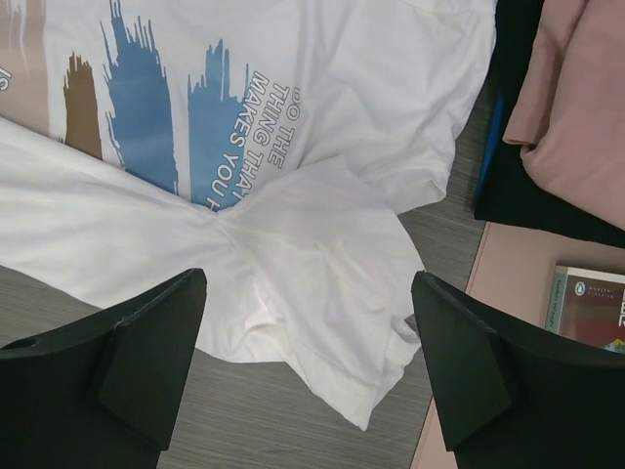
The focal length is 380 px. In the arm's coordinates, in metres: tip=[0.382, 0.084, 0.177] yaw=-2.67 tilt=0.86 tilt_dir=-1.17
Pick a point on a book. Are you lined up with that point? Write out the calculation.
Book: pixel (587, 302)
Going straight down, the gripper lands at: (294, 255)
Gap right in the picture: about 0.234 m
Gap up in the picture: about -0.037 m
Picture right, in the arm's axes = (cos(yaw), sin(yaw)) = (cos(-2.67), sin(-2.67)) = (-0.891, -0.454)
Picture up, in the arm's axes = (-sin(yaw), cos(yaw)) = (0.454, -0.891)
Move = gap right * picture right + gap up * picture up = 0.234 * (-0.891, -0.454) + (-0.037) * (0.454, -0.891) = (-0.225, -0.073) m
New position = tip + move = (0.382, 0.084) + (-0.225, -0.073) = (0.157, 0.011) m
Length of the move = sqrt((-0.225)^2 + (-0.073)^2) = 0.237 m
Lined up (within 0.02 m)? 0.237 >= 0.02, so no
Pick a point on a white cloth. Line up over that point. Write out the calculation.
White cloth: pixel (311, 263)
Going straight down, the gripper lands at: (294, 255)
Gap right in the picture: about 0.012 m
Gap up in the picture: about -0.006 m
Picture right, in the arm's axes = (cos(yaw), sin(yaw)) = (cos(-2.67), sin(-2.67)) = (-0.891, -0.454)
Picture up, in the arm's axes = (-sin(yaw), cos(yaw)) = (0.454, -0.891)
Move = gap right * picture right + gap up * picture up = 0.012 * (-0.891, -0.454) + (-0.006) * (0.454, -0.891) = (-0.013, 0.000) m
New position = tip + move = (0.382, 0.084) + (-0.013, 0.000) = (0.369, 0.084) m
Length of the move = sqrt((-0.013)^2 + 0.000^2) = 0.013 m
Lined up before moving (within 0.02 m)? 0.013 < 0.02, so yes
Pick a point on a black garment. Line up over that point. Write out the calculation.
Black garment: pixel (511, 199)
Going straight down, the gripper lands at: (294, 255)
Gap right in the picture: about 0.161 m
Gap up in the picture: about 0.043 m
Picture right, in the arm's axes = (cos(yaw), sin(yaw)) = (cos(-2.67), sin(-2.67)) = (-0.891, -0.454)
Picture up, in the arm's axes = (-sin(yaw), cos(yaw)) = (0.454, -0.891)
Move = gap right * picture right + gap up * picture up = 0.161 * (-0.891, -0.454) + 0.043 * (0.454, -0.891) = (-0.124, -0.111) m
New position = tip + move = (0.382, 0.084) + (-0.124, -0.111) = (0.258, -0.027) m
Length of the move = sqrt((-0.124)^2 + (-0.111)^2) = 0.166 m
Lined up before moving (within 0.02 m)? 0.166 >= 0.02, so no
